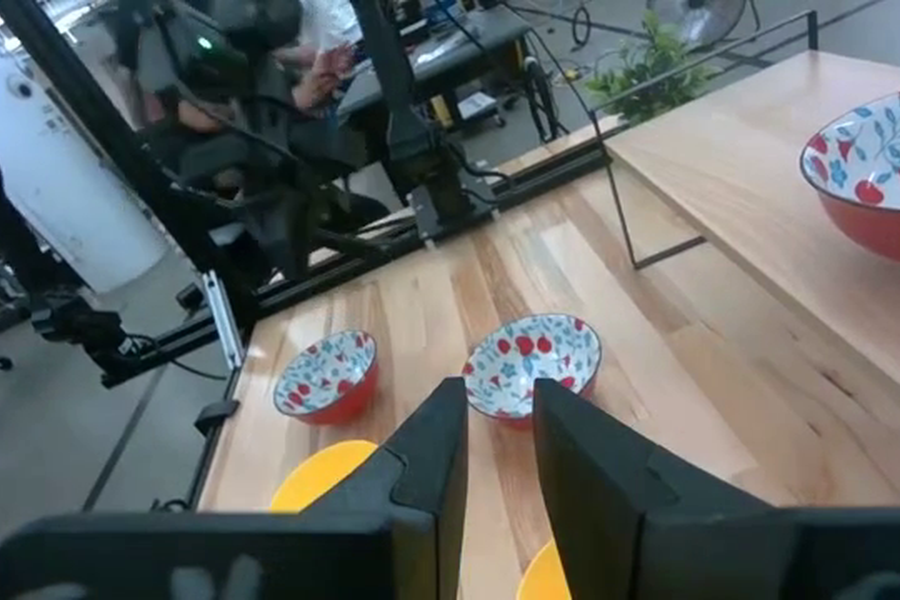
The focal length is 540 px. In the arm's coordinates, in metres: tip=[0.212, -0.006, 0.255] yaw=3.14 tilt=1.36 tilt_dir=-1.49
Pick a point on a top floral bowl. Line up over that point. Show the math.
Top floral bowl: pixel (887, 164)
Where the gripper would land: below the image
Offset right in the image ≈ 0.196 m
Offset up in the image ≈ 0.186 m
Image right, in the arm's axes = (cos(yaw), sin(yaw)) = (cos(3.14), sin(3.14)) = (-1.000, 0.002)
Image up, in the arm's axes = (-sin(yaw), cos(yaw)) = (-0.002, -1.000)
Move = offset right * image right + offset up * image up = 0.196 * (-1.000, 0.002) + 0.186 * (-0.002, -1.000) = (-0.196, -0.186) m
Goal = tip + move = (0.212, -0.006) + (-0.196, -0.186) = (0.016, -0.192) m
Distance to move = sqrt((-0.196)^2 + (-0.186)^2) = 0.270 m
Already lined up (within 0.02 m)? 0.270 >= 0.02, so no
